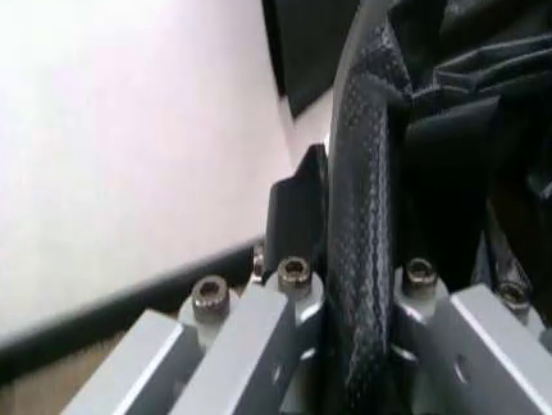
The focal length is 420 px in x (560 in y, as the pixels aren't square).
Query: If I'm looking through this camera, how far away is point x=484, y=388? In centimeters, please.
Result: 7.3 centimeters
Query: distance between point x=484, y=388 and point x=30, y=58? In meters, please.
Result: 0.396 meters
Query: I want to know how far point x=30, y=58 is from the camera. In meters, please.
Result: 0.358 meters
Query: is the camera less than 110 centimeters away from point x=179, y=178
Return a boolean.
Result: true
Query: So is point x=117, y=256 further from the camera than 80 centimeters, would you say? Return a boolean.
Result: false
